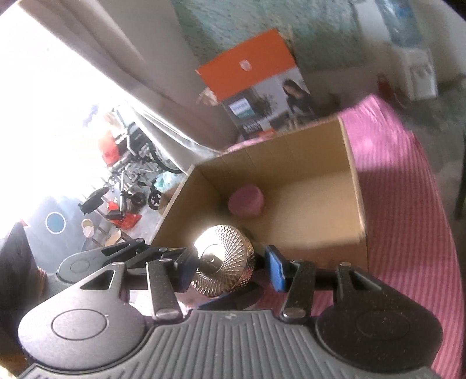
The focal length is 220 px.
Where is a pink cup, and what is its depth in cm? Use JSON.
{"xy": [246, 201], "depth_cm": 41.3}
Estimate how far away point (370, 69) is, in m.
1.081
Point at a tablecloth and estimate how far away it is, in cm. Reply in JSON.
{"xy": [408, 204], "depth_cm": 23.6}
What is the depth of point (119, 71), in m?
1.010
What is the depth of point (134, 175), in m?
1.598
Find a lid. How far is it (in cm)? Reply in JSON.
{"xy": [223, 259], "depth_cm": 12.6}
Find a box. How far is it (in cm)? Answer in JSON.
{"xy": [291, 163], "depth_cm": 36.7}
